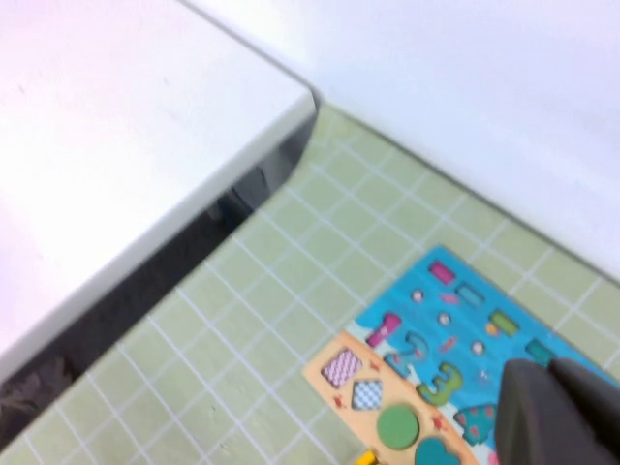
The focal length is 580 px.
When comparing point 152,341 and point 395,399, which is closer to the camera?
point 395,399

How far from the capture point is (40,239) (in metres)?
0.717

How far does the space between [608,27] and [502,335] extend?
0.280 meters

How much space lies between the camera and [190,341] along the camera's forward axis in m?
0.610

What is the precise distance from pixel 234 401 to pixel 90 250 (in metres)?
0.267

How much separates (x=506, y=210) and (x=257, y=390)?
316 millimetres

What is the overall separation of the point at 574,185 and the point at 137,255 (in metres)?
0.477

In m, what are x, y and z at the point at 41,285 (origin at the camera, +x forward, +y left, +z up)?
(0.683, 0.302, -0.053)

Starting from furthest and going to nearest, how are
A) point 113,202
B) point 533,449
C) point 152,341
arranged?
point 113,202 > point 152,341 > point 533,449

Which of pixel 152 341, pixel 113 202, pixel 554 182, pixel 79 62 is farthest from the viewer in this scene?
pixel 79 62

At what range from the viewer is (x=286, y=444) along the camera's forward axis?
537 millimetres

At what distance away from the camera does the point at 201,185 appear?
711 millimetres

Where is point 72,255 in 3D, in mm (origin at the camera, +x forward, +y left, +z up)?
(696, 272, -19)

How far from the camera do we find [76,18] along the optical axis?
0.929 meters

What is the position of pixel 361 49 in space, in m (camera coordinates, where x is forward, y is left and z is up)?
(0.629, -0.064, 0.203)

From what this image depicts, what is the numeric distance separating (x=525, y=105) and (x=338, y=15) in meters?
0.231

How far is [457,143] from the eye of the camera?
0.607 m

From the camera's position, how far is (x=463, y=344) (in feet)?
1.803

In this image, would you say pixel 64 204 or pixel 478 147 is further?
pixel 64 204

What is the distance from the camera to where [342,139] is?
2.341ft

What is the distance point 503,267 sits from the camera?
0.583m

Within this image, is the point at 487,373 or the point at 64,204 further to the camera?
the point at 64,204

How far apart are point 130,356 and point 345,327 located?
0.747 feet
